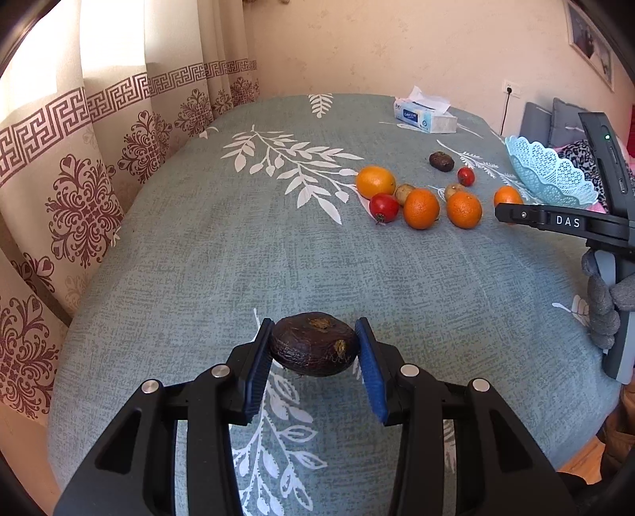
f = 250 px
(1) Suppose the tissue box at 435,122 moved straight down the image without any sideways drift. Would it end up in the left half of the frame?
Solution: no
(2) Would the lens need a shorter focus distance for the dark brown wrinkled fruit at 312,343 than for the brown round fruit at 402,192?
Solution: yes
